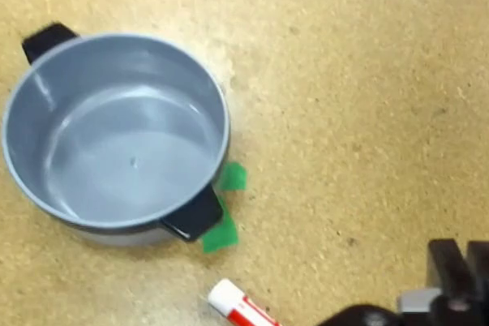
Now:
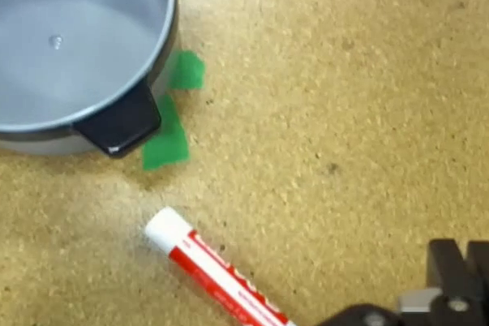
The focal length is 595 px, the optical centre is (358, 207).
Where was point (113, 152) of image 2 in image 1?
[187, 238]
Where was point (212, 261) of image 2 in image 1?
[262, 318]
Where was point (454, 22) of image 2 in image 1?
[437, 123]
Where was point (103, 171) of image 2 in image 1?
[173, 256]
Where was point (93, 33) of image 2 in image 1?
[163, 153]
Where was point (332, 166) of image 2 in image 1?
[350, 240]
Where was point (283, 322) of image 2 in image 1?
out of view
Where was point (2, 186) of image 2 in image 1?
[97, 273]
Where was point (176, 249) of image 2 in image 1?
[233, 310]
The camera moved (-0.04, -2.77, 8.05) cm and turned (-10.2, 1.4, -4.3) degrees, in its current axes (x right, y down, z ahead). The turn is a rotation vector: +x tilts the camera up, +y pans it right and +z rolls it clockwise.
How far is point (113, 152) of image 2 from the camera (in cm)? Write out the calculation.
Same point in image 1: (187, 238)
Lens distortion: small
Corrected for the turn = (187, 238) rotated by (10.2, -1.4, 4.3) degrees = (172, 118)
Disparity in x = 172 − 113 = 59 px
Pixels from centre = 172 − 358 = -186 px
Depth = (focal length × move right − pixels from centre × move ahead) / disparity = (595 × (-0.04) − (-186) × 8.05) / 59 = (-23.8 − (-1497.3)) / 59 = 1473.5 / 59 = 25.0 cm
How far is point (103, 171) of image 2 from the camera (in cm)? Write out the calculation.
Same point in image 1: (173, 256)
Lens distortion: small
Corrected for the turn = (173, 256) rotated by (10.2, -1.4, 4.3) degrees = (157, 135)
Disparity in x = 157 − 103 = 54 px
Pixels from centre = 157 − 358 = -201 px
Depth = (focal length × move right − pixels from centre × move ahead) / disparity = (595 × (-0.04) − (-201) × 8.05) / 54 = (-23.8 − (-1618.05)) / 54 = 1594.25 / 54 = 29.5 cm
